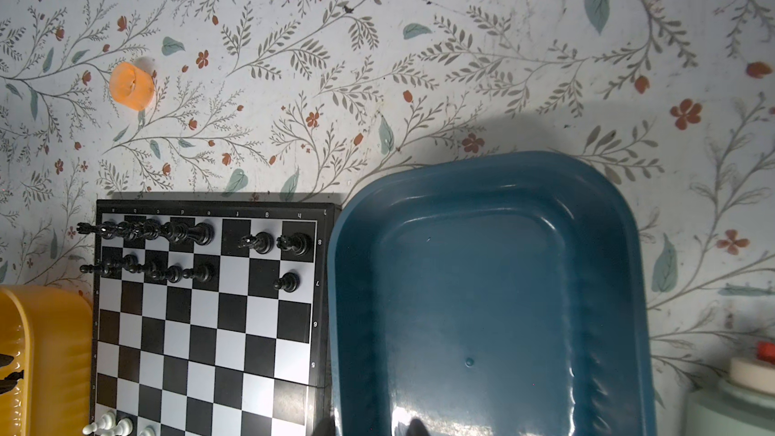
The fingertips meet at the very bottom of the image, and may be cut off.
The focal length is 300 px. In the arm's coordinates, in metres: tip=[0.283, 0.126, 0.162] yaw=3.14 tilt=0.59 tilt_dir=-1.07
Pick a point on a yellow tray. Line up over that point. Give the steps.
Yellow tray: at (47, 402)
Spot straight below the gripper: (426, 339)
Offset right in the image ≈ -0.371 m
Offset up in the image ≈ -0.071 m
Image right, in the arm's axes = (cos(yaw), sin(yaw)) = (cos(3.14), sin(3.14)) = (-1.000, 0.002)
Image up, in the arm's axes = (-sin(yaw), cos(yaw)) = (-0.002, -1.000)
Move = offset right · image right + offset up · image up = -0.371 · (-1.000, 0.002) + (-0.071) · (-0.002, -1.000) = (0.371, 0.070) m
Target = tip + move = (0.283, 0.126) + (0.371, 0.070) = (0.654, 0.196) m
Length of the move = √(0.371² + 0.070²) = 0.378 m
Already lined up (within 0.02 m)? 0.378 ≥ 0.02, so no
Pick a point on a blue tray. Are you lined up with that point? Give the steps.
Blue tray: at (490, 334)
Spot straight below the gripper: (426, 339)
Offset right in the image ≈ 0.047 m
Offset up in the image ≈ 0.006 m
Image right, in the arm's axes = (cos(yaw), sin(yaw)) = (cos(3.14), sin(3.14)) = (-1.000, 0.002)
Image up, in the arm's axes = (-sin(yaw), cos(yaw)) = (-0.002, -1.000)
Move = offset right · image right + offset up · image up = 0.047 · (-1.000, 0.002) + 0.006 · (-0.002, -1.000) = (-0.047, -0.006) m
Target = tip + move = (0.283, 0.126) + (-0.047, -0.006) = (0.236, 0.120) m
Length of the move = √((-0.047)² + (-0.006)²) = 0.047 m
Lined up (within 0.02 m)? 0.047 ≥ 0.02, so no
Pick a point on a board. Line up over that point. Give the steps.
Board: at (212, 355)
Spot straight below the gripper: (426, 339)
Offset right in the image ≈ -0.195 m
Offset up in the image ≈ -0.021 m
Image right, in the arm's axes = (cos(yaw), sin(yaw)) = (cos(3.14), sin(3.14)) = (-1.000, 0.002)
Image up, in the arm's axes = (-sin(yaw), cos(yaw)) = (-0.002, -1.000)
Move = offset right · image right + offset up · image up = -0.195 · (-1.000, 0.002) + (-0.021) · (-0.002, -1.000) = (0.195, 0.021) m
Target = tip + move = (0.283, 0.126) + (0.195, 0.021) = (0.478, 0.147) m
Length of the move = √(0.195² + 0.021²) = 0.196 m
Already lined up (within 0.02 m)? 0.196 ≥ 0.02, so no
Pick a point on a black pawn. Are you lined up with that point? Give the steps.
Black pawn: at (288, 283)
Spot straight below the gripper: (426, 339)
Offset right in the image ≈ -0.106 m
Offset up in the image ≈ 0.041 m
Image right, in the arm's axes = (cos(yaw), sin(yaw)) = (cos(3.14), sin(3.14)) = (-1.000, 0.002)
Image up, in the arm's axes = (-sin(yaw), cos(yaw)) = (-0.002, -1.000)
Move = offset right · image right + offset up · image up = -0.106 · (-1.000, 0.002) + 0.041 · (-0.002, -1.000) = (0.106, -0.041) m
Target = tip + move = (0.283, 0.126) + (0.106, -0.041) = (0.389, 0.085) m
Length of the move = √(0.106² + (-0.041)²) = 0.114 m
Lined up (within 0.02 m)? 0.114 ≥ 0.02, so no
